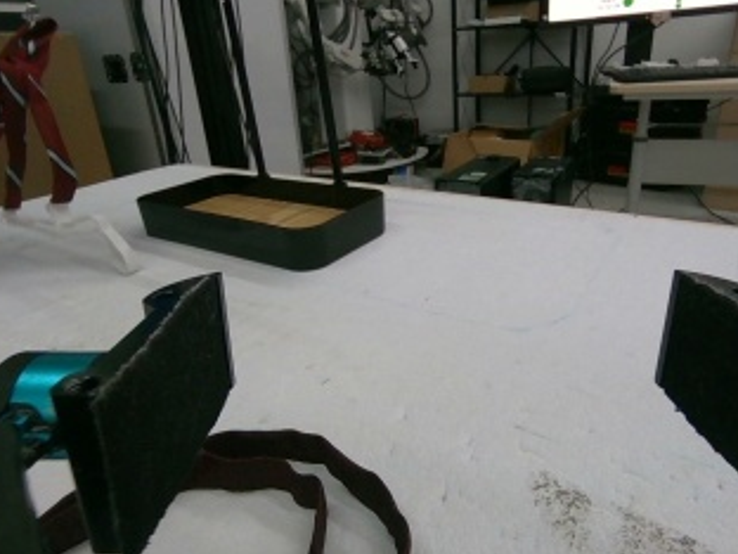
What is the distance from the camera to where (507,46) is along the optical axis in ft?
10.367

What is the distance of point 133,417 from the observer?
69 mm

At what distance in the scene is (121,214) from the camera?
1.674 feet

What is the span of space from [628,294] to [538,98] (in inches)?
123.82

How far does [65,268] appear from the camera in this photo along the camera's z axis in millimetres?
386

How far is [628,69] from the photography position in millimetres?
1441

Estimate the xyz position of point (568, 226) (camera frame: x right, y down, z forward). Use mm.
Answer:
(151, -38, 381)

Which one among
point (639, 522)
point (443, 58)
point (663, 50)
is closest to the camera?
point (639, 522)

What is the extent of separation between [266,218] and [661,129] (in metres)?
2.426

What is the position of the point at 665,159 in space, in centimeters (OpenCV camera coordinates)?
(97.3, -38.4, 163.7)

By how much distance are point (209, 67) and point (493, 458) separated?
1472mm

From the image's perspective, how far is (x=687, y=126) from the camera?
7.175 feet

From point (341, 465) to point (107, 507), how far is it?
0.111 meters

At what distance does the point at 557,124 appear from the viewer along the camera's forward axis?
250.0cm

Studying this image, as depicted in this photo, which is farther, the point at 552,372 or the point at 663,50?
the point at 663,50

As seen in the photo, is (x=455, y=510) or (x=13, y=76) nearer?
(x=455, y=510)

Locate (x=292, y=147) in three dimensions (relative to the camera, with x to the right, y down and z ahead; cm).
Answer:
(-36.8, -62.3, 250.4)

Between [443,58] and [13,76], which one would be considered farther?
[443,58]

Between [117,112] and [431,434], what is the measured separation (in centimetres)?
245.2

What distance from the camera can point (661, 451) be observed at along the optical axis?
174 millimetres

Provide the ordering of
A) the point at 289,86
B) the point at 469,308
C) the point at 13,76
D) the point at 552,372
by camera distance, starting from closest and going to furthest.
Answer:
1. the point at 552,372
2. the point at 469,308
3. the point at 13,76
4. the point at 289,86

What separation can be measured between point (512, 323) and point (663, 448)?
0.099 metres

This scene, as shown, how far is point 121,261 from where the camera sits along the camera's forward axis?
368mm
